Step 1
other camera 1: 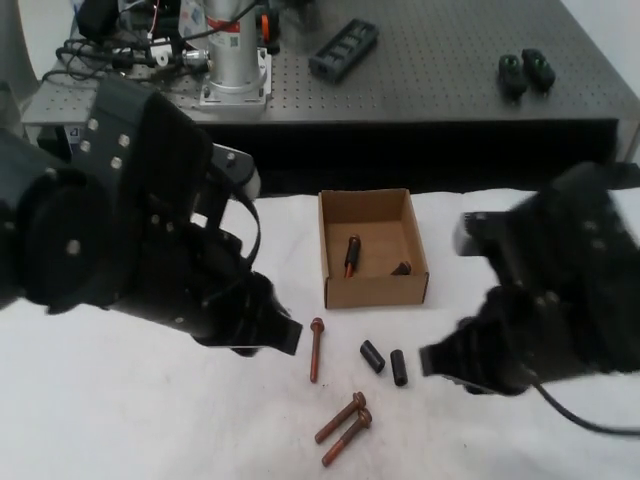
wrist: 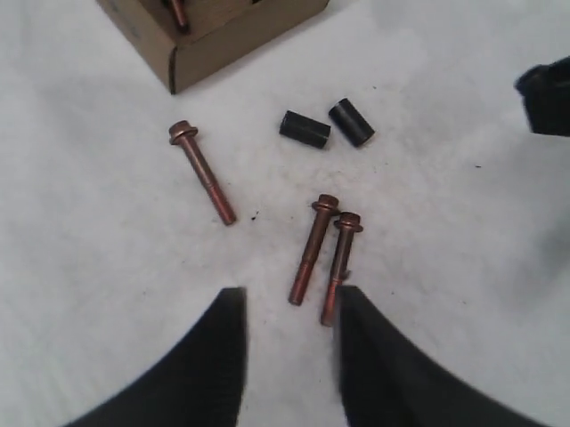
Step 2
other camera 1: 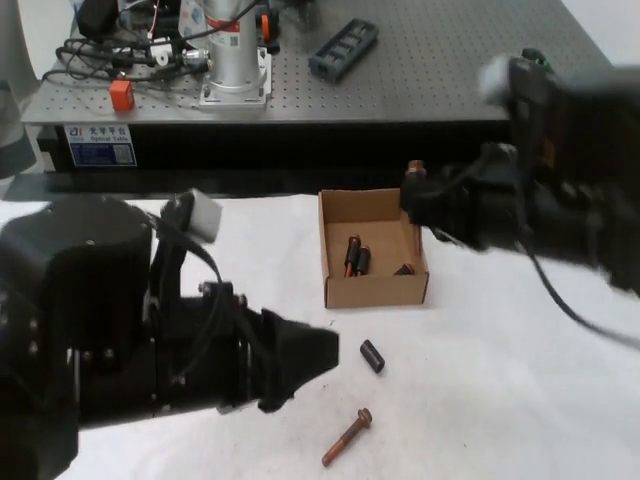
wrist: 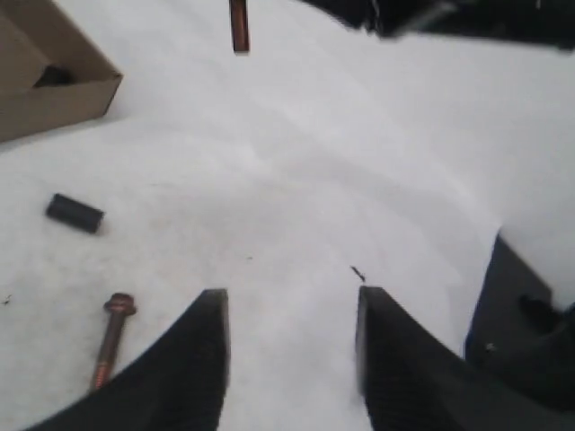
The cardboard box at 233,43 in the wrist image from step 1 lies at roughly 29.9 centimetres from the camera.
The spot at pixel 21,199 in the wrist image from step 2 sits 28.1 centimetres from the camera.
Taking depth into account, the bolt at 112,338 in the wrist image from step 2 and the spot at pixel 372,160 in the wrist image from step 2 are 40.6 centimetres apart.
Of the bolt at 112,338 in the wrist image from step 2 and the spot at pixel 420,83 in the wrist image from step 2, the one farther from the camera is the spot at pixel 420,83 in the wrist image from step 2.
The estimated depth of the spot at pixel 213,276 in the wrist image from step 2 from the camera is 33.3 centimetres.
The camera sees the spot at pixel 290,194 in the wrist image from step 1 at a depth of 30.4 centimetres.
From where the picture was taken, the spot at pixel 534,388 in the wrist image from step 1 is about 30.1 centimetres away.
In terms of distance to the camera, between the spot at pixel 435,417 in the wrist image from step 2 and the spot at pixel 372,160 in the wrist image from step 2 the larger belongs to the spot at pixel 372,160 in the wrist image from step 2.
